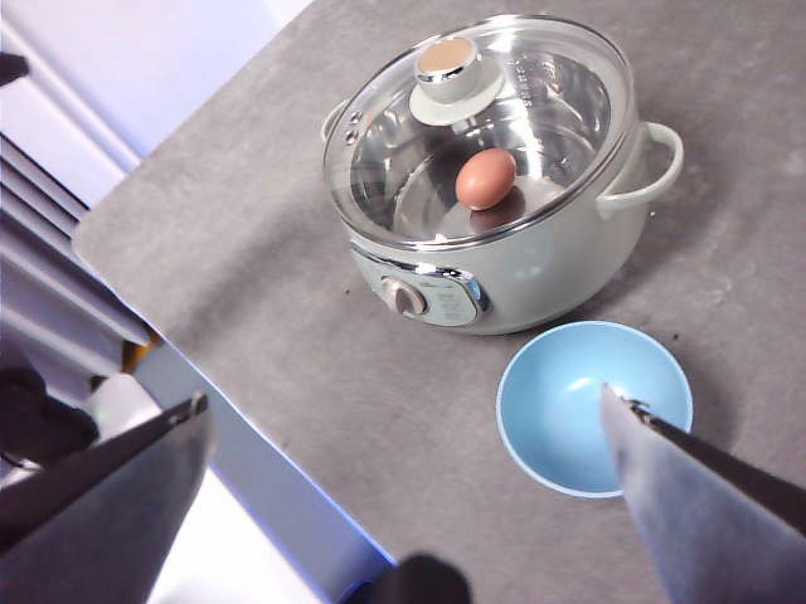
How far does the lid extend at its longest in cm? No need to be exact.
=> 23
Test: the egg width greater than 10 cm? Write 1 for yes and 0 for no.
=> 0
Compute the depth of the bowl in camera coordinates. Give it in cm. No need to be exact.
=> 42
